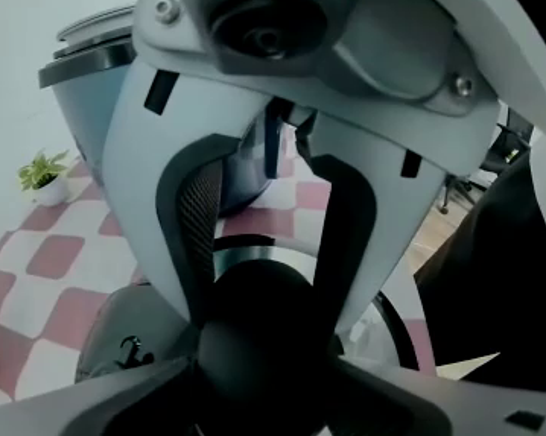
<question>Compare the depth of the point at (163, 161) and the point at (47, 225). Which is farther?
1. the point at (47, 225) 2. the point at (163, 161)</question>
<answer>1</answer>
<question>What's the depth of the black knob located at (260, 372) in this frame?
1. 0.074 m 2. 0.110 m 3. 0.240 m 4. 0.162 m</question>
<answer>1</answer>
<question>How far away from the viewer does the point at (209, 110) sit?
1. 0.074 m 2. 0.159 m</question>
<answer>1</answer>
